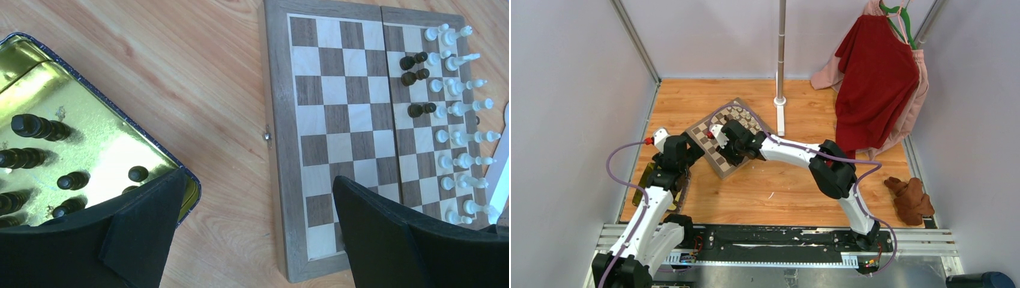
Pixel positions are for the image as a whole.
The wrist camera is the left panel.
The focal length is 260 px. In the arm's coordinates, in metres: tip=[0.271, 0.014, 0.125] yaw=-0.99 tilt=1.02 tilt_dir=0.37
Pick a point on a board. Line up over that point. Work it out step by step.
Board: at (277, 150)
Going straight down, the gripper lands at: (221, 176)
Offset right in the image ≈ 0.049 m
Offset up in the image ≈ 0.026 m
Image right, in the arm's axes = (cos(yaw), sin(yaw)) = (cos(-0.99), sin(-0.99)) = (0.549, -0.836)
Image up, in the arm's axes = (-sin(yaw), cos(yaw)) = (0.836, 0.549)
Move = offset right * image right + offset up * image up = 0.049 * (0.549, -0.836) + 0.026 * (0.836, 0.549) = (0.049, -0.027) m
Goal = tip + move = (0.271, 0.014) + (0.049, -0.027) = (0.320, -0.013) m
Distance to move = sqrt(0.049^2 + (-0.027)^2) = 0.056 m
Lined up before the move (within 0.02 m)? 0.056 >= 0.02, so no
